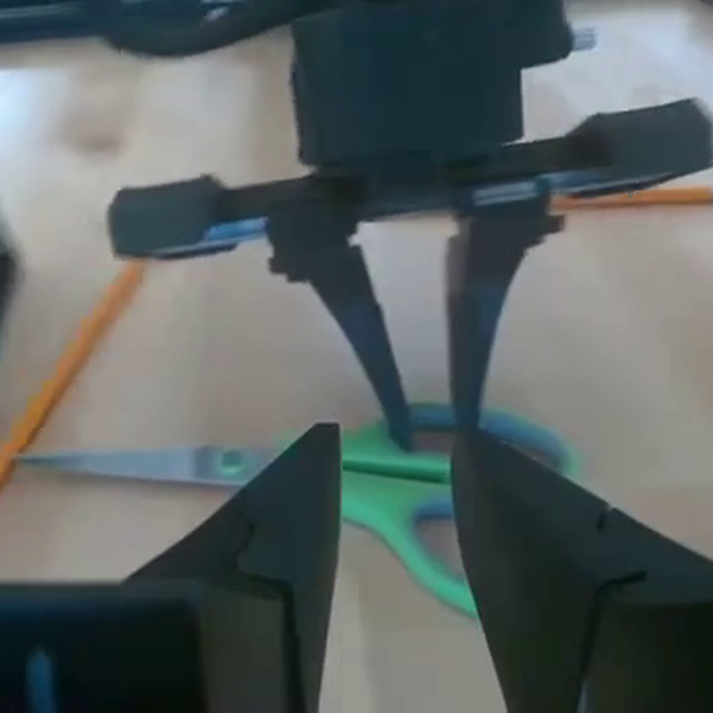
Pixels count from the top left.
<question>Left/right offset of the orange pencil at <692, 195> with respect to the end effector? In cm, please. No need to be exact. Reply in plain English.</question>
<answer>The lateral shift required before the jaws line up with the orange pencil at <692, 195> is 17cm to the right.</answer>
<question>In the wrist camera, up or down from the end effector centerline, how far is the orange pencil at <692, 195>? In cm, please. No need to be exact. Reply in plain English.</question>
<answer>The up/down offset of the orange pencil at <692, 195> from the tool axis, in the gripper frame, is 2cm up.</answer>
<question>wrist view, how much up or down to line the jaws with the green-handled scissors at <397, 496>? In cm, please. No need to be exact. Reply in plain English.</question>
<answer>Looking through the wrist camera, the vertical separation between the gripper's forward line and the green-handled scissors at <397, 496> is 6cm down.</answer>
